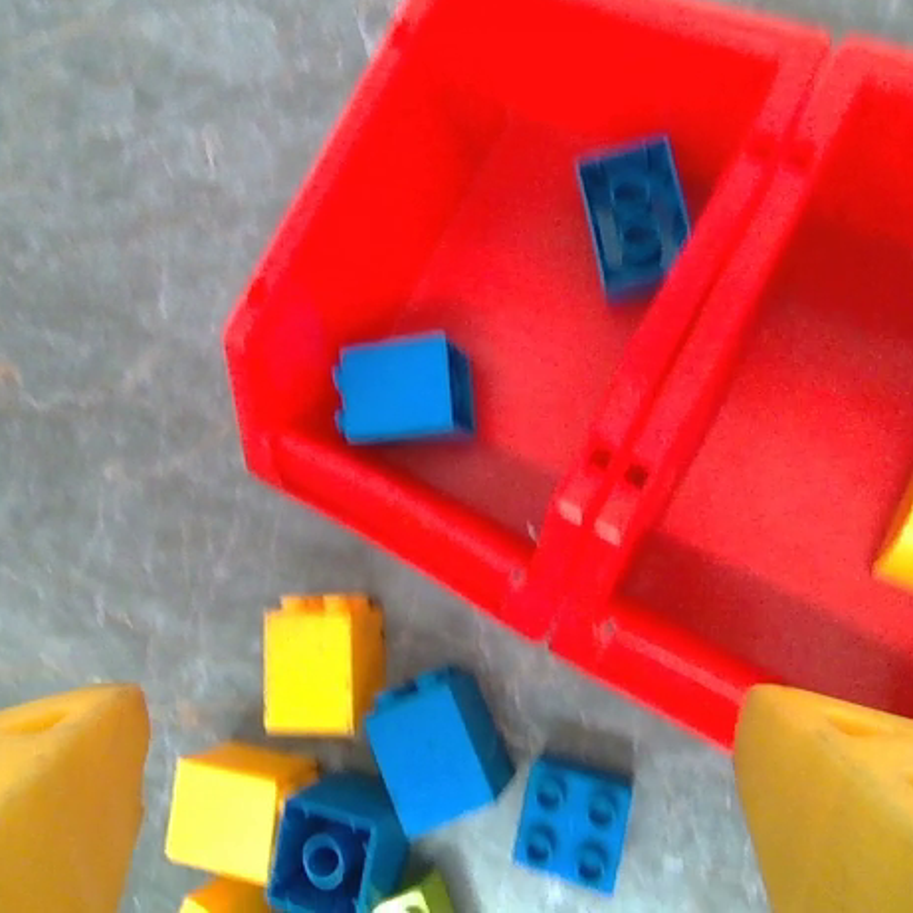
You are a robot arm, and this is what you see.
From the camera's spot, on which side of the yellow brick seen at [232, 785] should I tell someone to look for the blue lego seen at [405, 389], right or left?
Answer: Right.
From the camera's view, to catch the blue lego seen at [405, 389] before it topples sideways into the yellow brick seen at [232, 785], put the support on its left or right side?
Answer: Left.
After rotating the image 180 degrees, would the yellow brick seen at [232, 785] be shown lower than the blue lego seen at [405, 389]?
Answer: No.
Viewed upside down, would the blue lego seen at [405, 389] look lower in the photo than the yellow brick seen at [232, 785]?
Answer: Yes.
